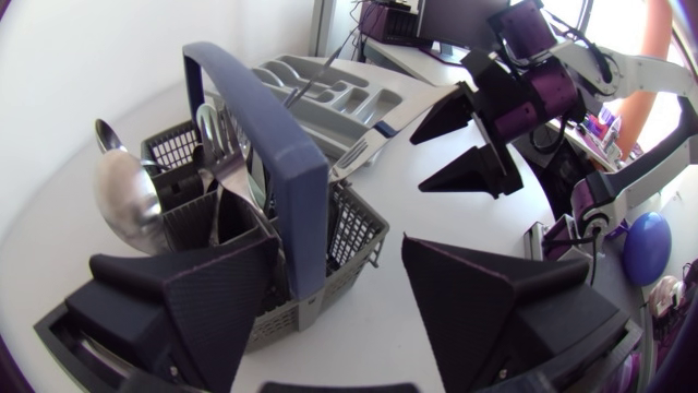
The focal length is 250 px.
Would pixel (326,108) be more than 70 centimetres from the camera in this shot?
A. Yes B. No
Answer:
B
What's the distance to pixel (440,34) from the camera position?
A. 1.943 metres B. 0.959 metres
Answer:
B
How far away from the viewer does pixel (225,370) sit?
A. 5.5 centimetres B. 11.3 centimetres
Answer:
A
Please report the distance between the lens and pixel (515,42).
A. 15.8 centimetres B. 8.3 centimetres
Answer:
A
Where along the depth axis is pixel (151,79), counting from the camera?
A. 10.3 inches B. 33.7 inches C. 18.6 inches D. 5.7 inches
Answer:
C
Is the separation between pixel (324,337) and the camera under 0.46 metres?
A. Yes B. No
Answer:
A
